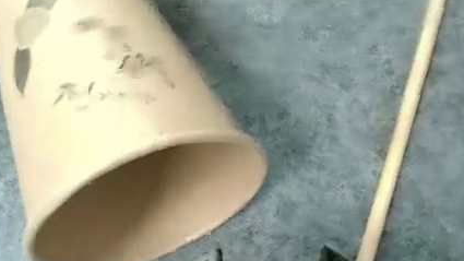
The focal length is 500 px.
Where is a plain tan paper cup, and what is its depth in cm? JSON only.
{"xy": [143, 185], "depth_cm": 15.9}
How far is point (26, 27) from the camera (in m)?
0.126
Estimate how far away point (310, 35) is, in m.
0.169
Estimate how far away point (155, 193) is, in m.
0.159
